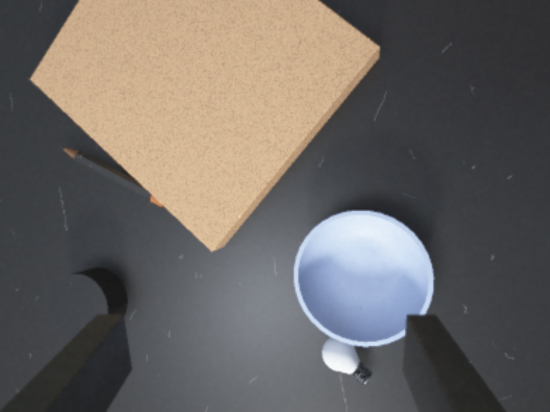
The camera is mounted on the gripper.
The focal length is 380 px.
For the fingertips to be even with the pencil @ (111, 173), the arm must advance 221 millimeters.
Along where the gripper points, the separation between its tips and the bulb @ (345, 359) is 139 millimeters.
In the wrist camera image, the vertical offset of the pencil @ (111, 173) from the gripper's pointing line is 3 millimeters up.
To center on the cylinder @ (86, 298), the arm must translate left.
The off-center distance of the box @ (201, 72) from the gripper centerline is 63 millimeters to the left.
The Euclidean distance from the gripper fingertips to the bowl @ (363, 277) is 189 millimeters.
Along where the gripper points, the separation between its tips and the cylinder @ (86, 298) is 184 millimeters.
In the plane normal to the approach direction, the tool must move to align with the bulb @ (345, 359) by 44 millimeters to the right and 113 millimeters down.
